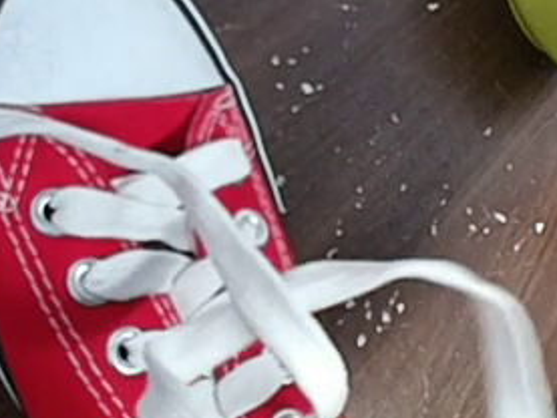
farther object (the spot at pixel column 65, row 264 | the spot at pixel column 425, row 344)	spot at pixel column 425, row 344
the spot at pixel column 320, row 364 depth estimate (inches)	4
farther from viewpoint the spot at pixel column 113, row 39 vs the spot at pixel column 531, row 191	spot at pixel column 531, row 191
